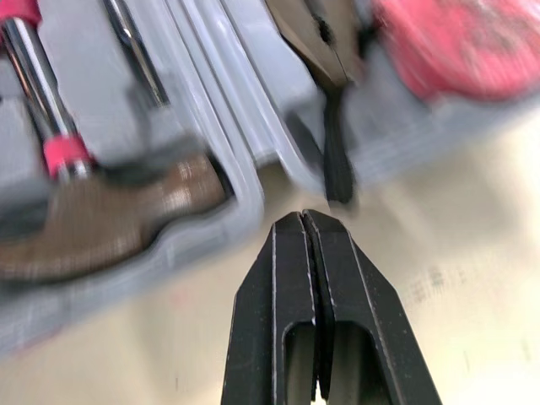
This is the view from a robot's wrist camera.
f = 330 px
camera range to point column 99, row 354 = 9.7 centimetres
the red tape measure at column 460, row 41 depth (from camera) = 10.0 centimetres
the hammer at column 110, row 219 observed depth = 8.9 centimetres
